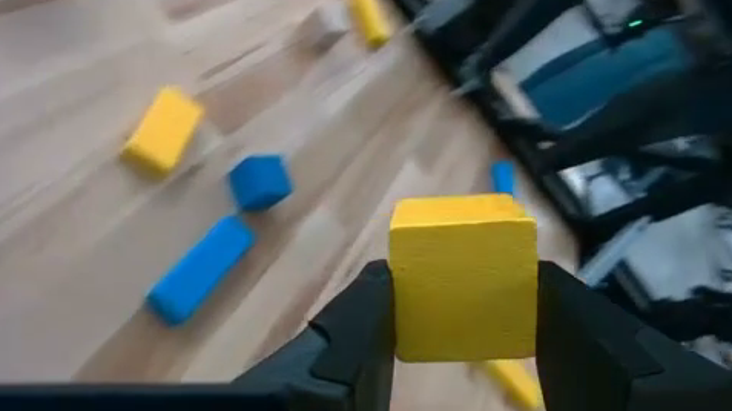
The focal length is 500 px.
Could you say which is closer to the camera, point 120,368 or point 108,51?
point 120,368

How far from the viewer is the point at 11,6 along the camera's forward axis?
322 millimetres

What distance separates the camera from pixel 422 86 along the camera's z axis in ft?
2.041

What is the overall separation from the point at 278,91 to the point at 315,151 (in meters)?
0.062

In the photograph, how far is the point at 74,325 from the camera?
0.274m

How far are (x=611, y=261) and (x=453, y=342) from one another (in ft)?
2.276

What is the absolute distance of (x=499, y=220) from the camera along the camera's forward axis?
0.094 m

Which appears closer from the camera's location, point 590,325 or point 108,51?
point 590,325

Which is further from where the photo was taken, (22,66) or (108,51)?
(108,51)

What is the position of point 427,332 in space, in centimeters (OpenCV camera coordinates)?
(1.3, 2.5, 10.0)

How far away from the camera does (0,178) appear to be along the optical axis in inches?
11.01

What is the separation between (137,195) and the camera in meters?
0.325

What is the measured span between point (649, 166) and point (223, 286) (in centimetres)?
59.4

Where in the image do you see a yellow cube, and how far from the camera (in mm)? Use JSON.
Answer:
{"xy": [462, 278], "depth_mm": 96}

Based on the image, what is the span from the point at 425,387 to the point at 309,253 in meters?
0.152

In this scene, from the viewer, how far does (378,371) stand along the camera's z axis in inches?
3.32

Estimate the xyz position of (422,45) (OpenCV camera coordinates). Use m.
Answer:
(0.078, -0.217, 0.668)

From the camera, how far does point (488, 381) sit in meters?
0.476
